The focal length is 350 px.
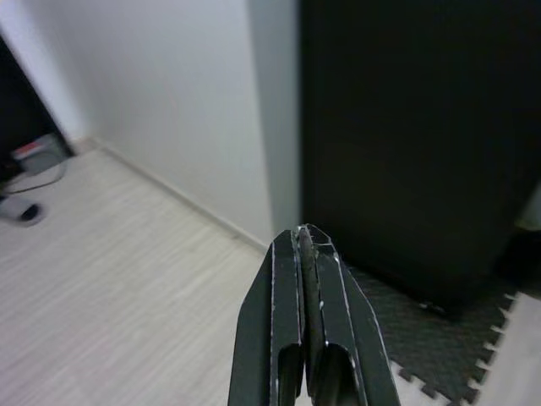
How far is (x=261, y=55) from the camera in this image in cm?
62.7

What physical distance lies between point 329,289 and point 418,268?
32.90 inches

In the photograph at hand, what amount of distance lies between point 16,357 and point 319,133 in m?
1.00

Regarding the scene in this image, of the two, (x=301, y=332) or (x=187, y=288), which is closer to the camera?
(x=301, y=332)

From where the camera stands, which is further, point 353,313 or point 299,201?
point 299,201

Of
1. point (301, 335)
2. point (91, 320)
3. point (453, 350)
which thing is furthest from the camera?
point (91, 320)

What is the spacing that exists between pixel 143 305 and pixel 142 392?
0.24m

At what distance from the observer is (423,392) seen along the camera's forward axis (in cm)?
77.4

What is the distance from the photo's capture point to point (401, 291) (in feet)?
3.01

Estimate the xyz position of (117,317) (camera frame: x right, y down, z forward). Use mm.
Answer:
(-450, 331, 982)

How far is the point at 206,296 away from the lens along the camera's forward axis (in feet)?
3.27

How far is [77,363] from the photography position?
2.966 ft

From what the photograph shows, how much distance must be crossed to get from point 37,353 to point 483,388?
1131 mm

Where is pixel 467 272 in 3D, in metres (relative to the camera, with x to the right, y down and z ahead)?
(0.426, 0.156, 0.754)

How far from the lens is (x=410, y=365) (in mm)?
810

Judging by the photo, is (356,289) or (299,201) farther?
(299,201)

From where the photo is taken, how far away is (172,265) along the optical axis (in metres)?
1.09

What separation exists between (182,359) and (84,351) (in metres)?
0.28

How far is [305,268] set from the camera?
8.5 centimetres

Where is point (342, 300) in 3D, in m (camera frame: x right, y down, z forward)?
(0.015, 0.021, 0.074)

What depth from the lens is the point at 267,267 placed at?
8.7cm

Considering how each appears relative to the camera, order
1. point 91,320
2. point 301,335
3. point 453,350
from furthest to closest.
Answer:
point 91,320, point 453,350, point 301,335

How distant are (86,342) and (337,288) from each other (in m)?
1.08
